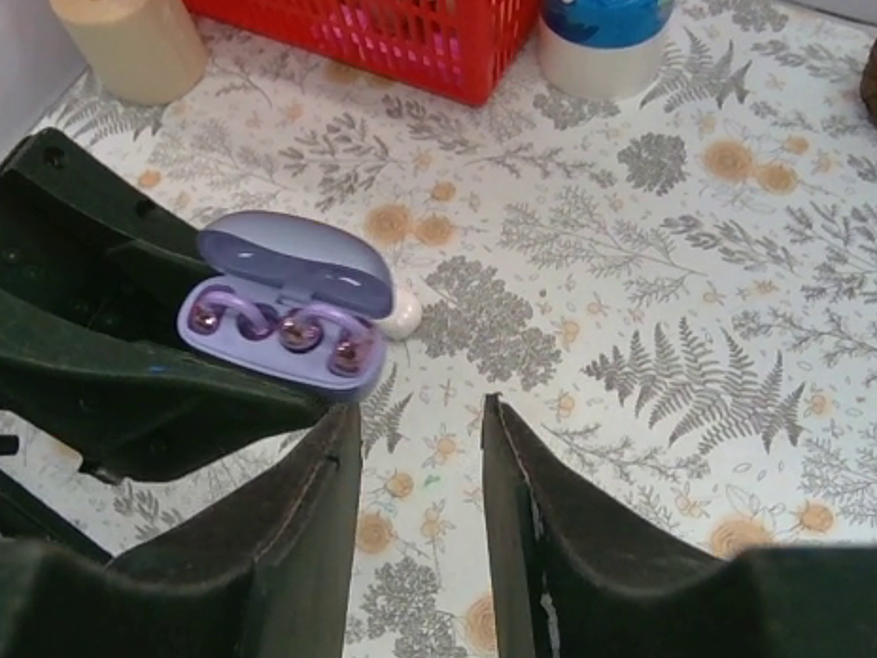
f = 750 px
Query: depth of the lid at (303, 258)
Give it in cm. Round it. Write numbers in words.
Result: twenty-one centimetres
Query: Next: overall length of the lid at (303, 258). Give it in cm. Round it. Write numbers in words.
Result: six centimetres
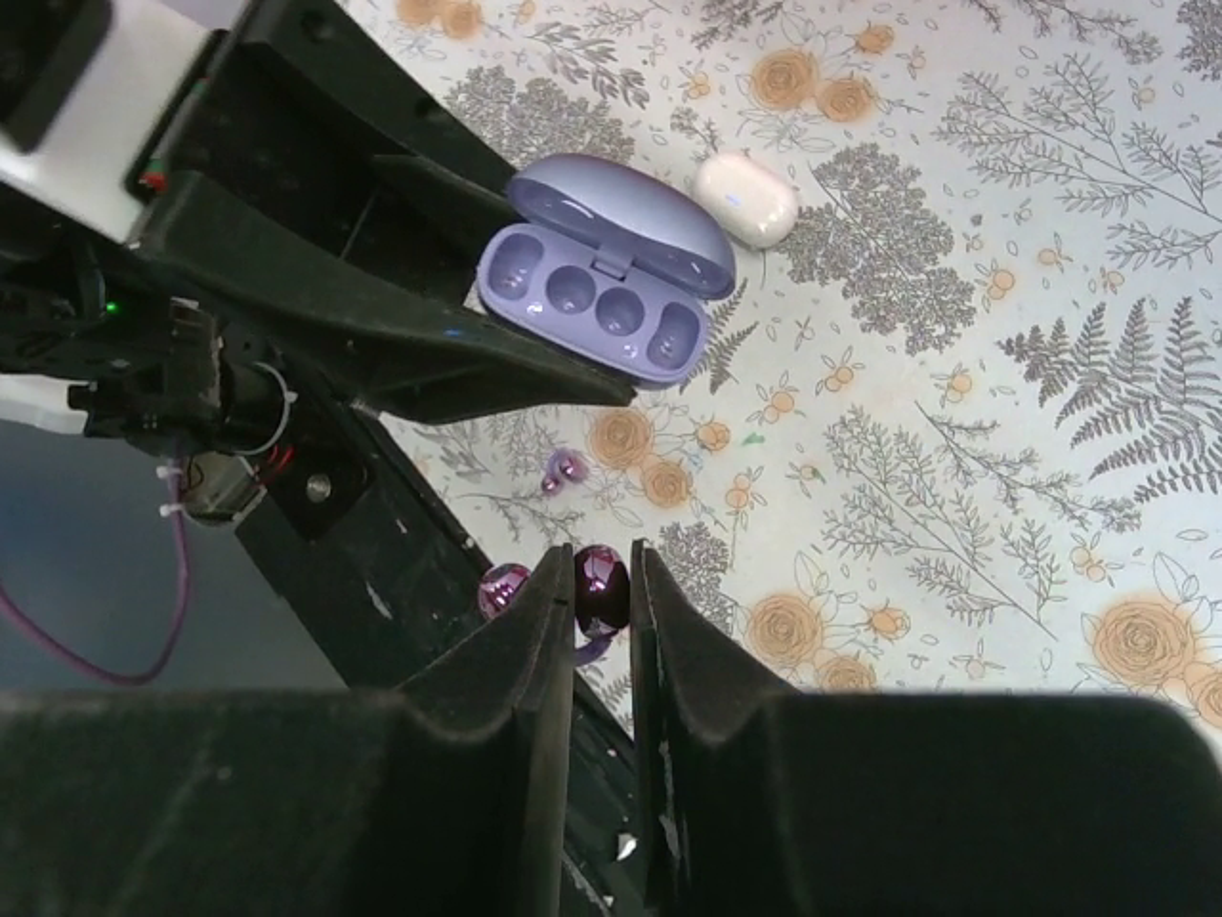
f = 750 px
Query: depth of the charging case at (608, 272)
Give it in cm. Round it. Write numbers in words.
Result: twenty centimetres
